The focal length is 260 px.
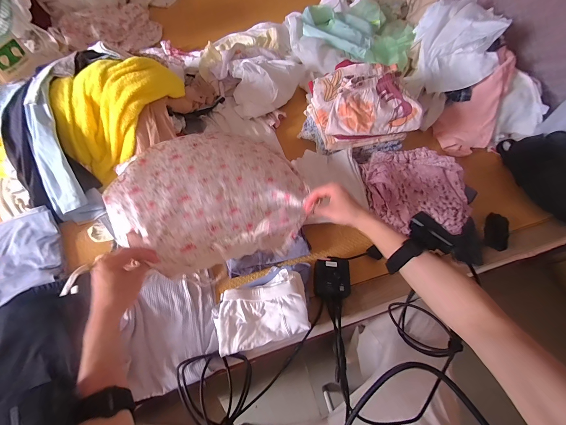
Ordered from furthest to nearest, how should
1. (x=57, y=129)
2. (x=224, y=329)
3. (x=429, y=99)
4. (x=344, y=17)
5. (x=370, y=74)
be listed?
1. (x=344, y=17)
2. (x=429, y=99)
3. (x=370, y=74)
4. (x=57, y=129)
5. (x=224, y=329)

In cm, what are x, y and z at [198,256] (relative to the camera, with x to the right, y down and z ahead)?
(-14.2, 7.5, 43.5)

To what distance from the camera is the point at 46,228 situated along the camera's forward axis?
0.580 metres

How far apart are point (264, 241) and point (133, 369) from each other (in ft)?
1.074

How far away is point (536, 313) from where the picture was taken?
1188mm

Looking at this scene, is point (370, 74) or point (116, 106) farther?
point (370, 74)

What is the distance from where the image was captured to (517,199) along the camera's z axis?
757 mm

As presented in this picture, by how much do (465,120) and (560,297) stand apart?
0.951 m

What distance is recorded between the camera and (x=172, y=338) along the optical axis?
0.507 metres

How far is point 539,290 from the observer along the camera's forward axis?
45.96 inches

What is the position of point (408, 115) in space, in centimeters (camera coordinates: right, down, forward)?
(32.9, -25.5, 67.5)

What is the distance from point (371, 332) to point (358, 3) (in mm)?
1339

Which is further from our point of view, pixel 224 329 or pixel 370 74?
pixel 370 74

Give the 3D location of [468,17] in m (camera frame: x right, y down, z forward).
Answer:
(0.600, -0.632, 0.833)

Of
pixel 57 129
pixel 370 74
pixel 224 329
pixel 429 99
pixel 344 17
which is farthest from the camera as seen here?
pixel 344 17

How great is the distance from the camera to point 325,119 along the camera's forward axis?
0.680m

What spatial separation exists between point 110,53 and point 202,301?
64.1cm

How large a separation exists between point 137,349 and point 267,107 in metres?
0.712

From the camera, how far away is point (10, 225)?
0.579 metres

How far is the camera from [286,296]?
20.66 inches

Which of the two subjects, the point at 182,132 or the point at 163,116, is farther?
the point at 182,132

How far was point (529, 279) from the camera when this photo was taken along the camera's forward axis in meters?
1.180

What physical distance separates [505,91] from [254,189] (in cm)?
88.1
